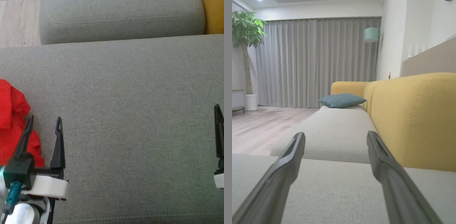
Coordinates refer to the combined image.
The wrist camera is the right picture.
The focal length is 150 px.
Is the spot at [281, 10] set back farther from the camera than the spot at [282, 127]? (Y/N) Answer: Y.
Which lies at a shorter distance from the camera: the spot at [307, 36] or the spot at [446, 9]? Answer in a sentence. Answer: When the spot at [307, 36] and the spot at [446, 9] are compared by distance to the camera, the closer is the spot at [446, 9].
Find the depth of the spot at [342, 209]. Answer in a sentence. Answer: The distance from the camera to the spot at [342, 209] is 0.29 meters.
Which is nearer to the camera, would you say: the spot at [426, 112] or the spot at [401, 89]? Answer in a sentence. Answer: Looking at the spot at [426, 112] and the spot at [401, 89], the camera sits closer to the spot at [426, 112].
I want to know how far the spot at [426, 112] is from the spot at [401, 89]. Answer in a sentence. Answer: Between the spot at [426, 112] and the spot at [401, 89], the distance is 0.19 meters.
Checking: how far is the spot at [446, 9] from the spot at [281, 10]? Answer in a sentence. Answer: The vector from the spot at [446, 9] to the spot at [281, 10] has a length of 3.49 meters.
